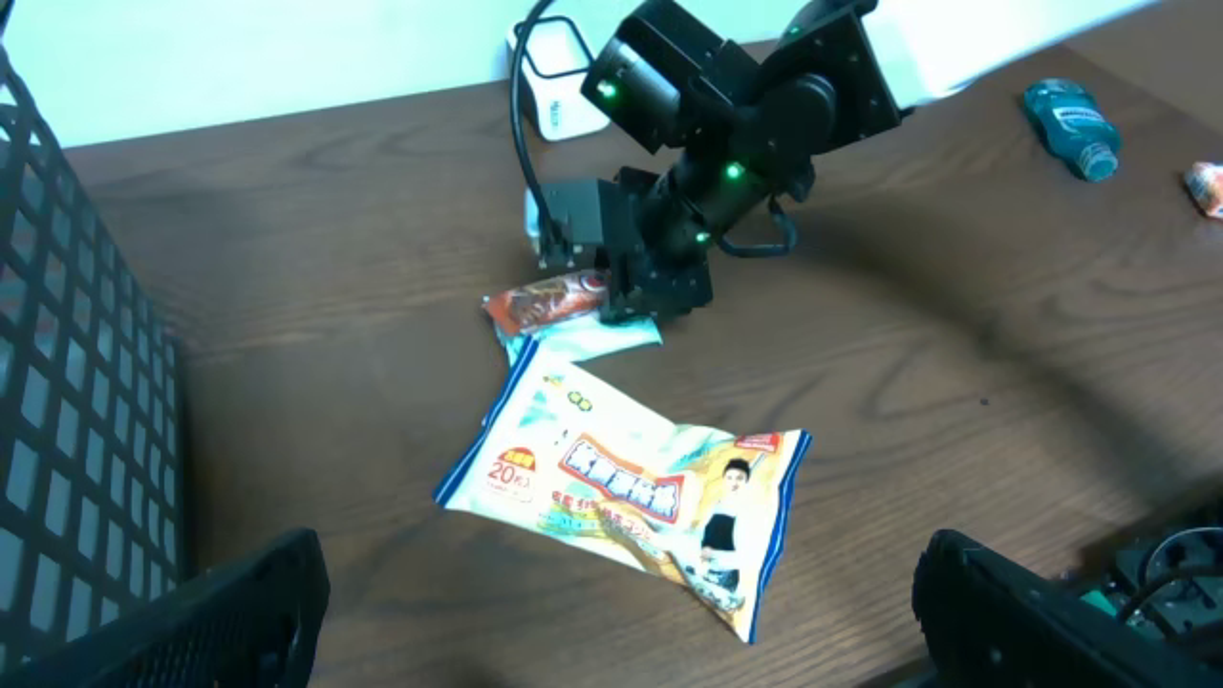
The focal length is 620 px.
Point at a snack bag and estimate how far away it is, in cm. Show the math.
Location: (660, 494)
Opposite edges: (492, 410), (782, 539)
Apparent size = sqrt((782 - 492)^2 + (539 - 410)^2) = 317 px
Actual size ≈ 21.1 cm
Depth = focal length * actual size / apparent size = 620 * 21.1 / 317 = 41.3 cm
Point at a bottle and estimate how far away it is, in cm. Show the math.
Location: (1080, 136)
Opposite edges: (1047, 148), (1098, 110)
Apparent size = sqrt((1098 - 1047)^2 + (148 - 110)^2) = 64 px
Actual size ≈ 7.1 cm
Depth = focal length * actual size / apparent size = 620 * 7.1 / 64 = 68.8 cm
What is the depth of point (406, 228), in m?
0.586
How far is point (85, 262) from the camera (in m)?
0.317
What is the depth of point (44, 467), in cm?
23.6
